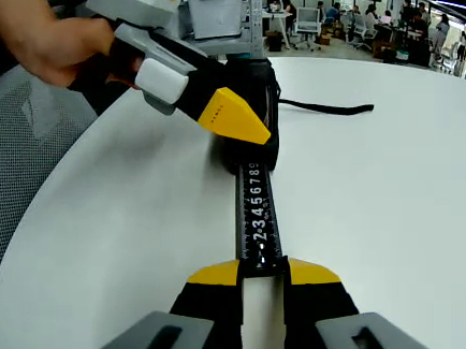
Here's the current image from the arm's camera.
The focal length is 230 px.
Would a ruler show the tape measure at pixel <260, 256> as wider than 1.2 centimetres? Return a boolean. True
